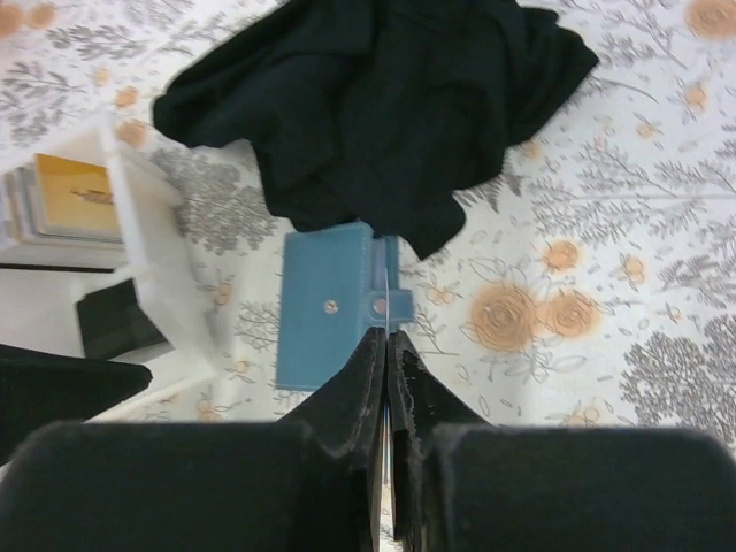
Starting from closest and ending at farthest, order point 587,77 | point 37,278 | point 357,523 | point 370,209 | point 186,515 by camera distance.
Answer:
point 186,515, point 357,523, point 370,209, point 587,77, point 37,278

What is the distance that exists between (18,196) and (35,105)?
0.575 ft

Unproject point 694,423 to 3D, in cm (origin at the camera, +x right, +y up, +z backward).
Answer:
(19.0, -8.6, -27.8)

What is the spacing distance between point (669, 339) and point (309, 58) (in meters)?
0.274

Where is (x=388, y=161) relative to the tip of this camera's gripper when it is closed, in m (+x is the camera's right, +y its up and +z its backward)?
(0.007, 0.089, -0.152)

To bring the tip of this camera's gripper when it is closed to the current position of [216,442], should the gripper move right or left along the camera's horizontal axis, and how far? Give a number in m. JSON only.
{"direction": "left", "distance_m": 0.016}

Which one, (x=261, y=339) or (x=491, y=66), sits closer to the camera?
(x=491, y=66)

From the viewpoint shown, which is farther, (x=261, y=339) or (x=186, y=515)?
(x=261, y=339)

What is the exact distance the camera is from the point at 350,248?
30.6 cm

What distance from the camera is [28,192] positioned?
320mm

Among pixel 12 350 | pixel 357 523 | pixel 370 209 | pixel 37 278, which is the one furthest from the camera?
pixel 37 278

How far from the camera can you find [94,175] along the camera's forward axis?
1.112 ft

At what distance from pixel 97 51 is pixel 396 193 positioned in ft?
1.087

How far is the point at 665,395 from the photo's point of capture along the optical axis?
28.5 centimetres

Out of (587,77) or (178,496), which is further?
(587,77)

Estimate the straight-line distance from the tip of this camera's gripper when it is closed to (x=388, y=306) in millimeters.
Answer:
150

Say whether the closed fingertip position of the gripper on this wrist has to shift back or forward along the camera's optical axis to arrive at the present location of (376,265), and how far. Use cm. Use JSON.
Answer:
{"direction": "forward", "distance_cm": 16.1}

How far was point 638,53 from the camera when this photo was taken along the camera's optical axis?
34.4 centimetres

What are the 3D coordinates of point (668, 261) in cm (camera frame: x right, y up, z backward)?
(19.0, 0.9, -30.4)

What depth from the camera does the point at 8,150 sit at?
0.440 meters

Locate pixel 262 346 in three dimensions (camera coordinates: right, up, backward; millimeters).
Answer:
(-72, -49, -345)

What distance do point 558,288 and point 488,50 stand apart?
0.509 ft

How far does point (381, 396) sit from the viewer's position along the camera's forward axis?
3.73 inches

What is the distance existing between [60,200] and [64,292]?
8.4 cm

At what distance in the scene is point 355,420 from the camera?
8.0 cm

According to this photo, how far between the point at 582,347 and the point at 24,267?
0.361 m

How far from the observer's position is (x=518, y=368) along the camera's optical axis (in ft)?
1.006
